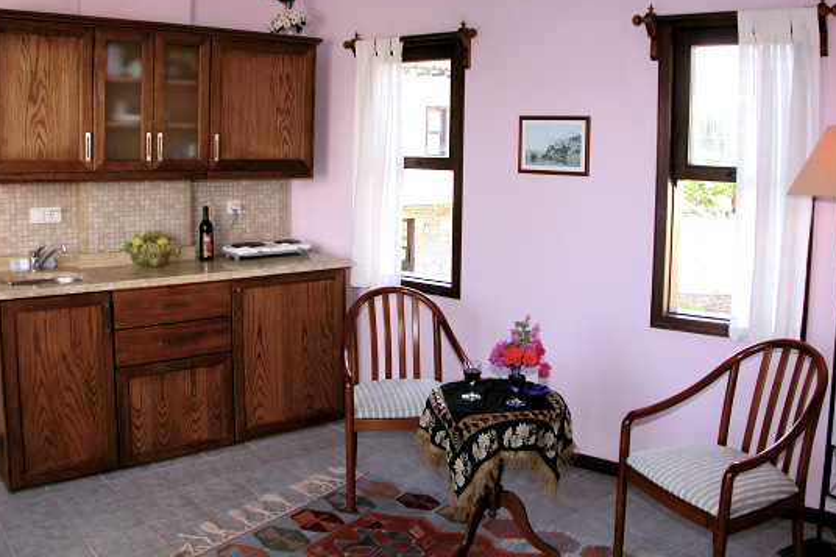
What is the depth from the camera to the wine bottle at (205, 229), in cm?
438.1
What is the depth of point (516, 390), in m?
2.936
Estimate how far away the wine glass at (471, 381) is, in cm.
306.4
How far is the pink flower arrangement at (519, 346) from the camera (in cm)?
292.2
